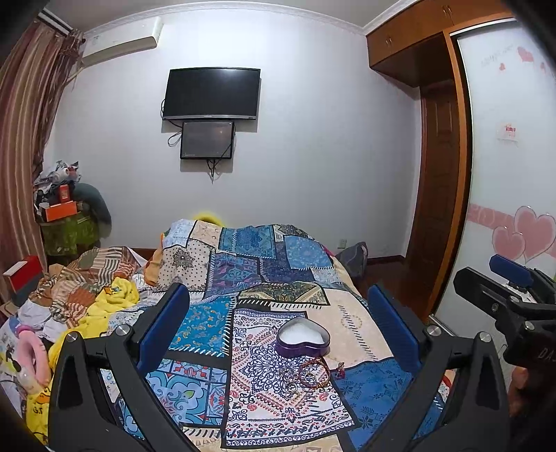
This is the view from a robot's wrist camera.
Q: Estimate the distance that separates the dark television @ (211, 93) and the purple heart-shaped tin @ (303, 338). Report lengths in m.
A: Around 1.63m
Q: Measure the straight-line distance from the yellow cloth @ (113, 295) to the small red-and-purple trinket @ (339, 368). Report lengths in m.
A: Around 0.68m
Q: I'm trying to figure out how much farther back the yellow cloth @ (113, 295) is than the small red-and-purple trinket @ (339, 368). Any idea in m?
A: Around 0.21m
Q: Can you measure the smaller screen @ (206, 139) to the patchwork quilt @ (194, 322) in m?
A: Around 1.36m
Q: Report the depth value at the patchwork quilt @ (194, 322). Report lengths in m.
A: Around 0.40m
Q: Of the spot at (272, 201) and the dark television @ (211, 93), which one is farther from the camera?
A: The spot at (272, 201)
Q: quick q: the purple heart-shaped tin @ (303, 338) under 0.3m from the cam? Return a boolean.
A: False
